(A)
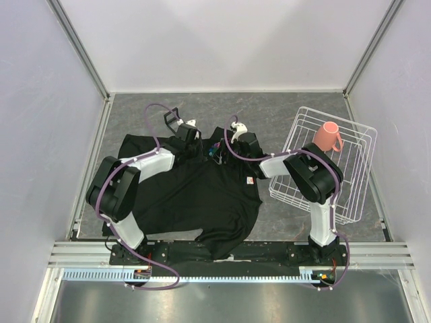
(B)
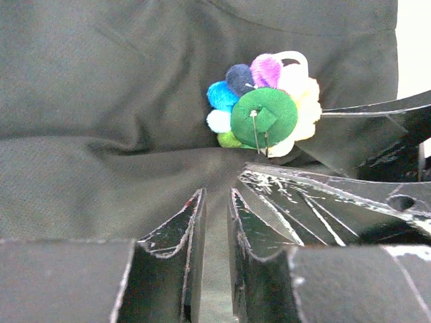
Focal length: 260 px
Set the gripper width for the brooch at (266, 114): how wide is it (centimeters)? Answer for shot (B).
6.9 centimetres
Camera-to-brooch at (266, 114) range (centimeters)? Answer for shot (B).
15.6 centimetres
